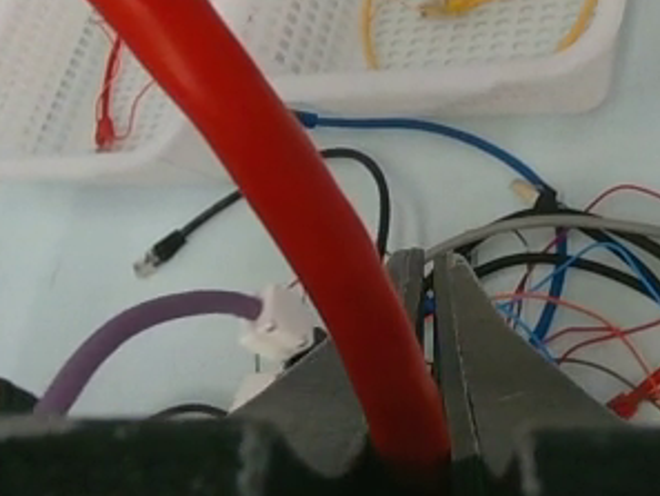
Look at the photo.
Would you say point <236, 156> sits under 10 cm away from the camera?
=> Yes
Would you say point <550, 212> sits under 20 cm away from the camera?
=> No
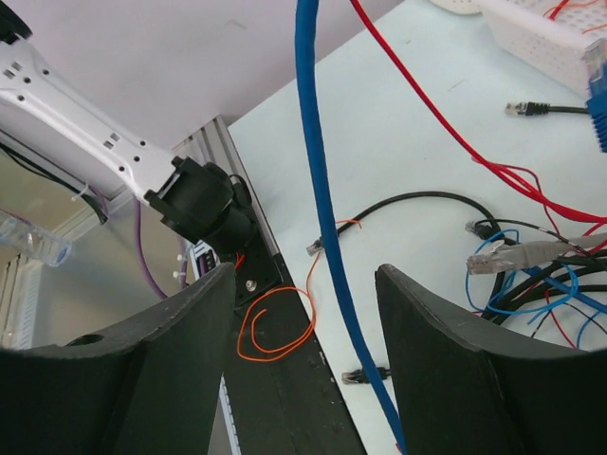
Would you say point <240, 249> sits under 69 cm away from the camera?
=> Yes
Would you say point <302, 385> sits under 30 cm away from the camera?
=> No
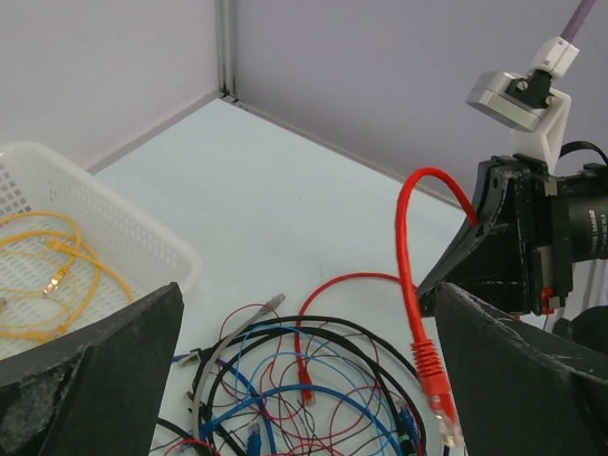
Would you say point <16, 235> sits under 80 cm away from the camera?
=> Yes
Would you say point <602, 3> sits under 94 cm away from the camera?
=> Yes
